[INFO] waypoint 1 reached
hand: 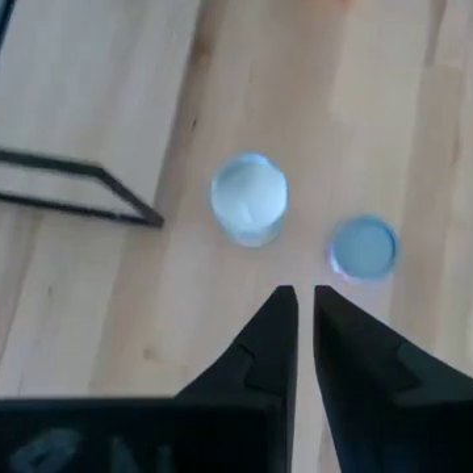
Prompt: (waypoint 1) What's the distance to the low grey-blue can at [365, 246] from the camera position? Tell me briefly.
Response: Estimated at 423 mm.

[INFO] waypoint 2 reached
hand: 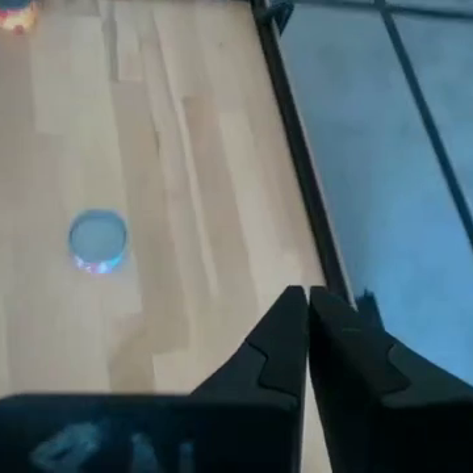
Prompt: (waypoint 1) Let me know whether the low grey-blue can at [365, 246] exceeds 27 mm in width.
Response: yes

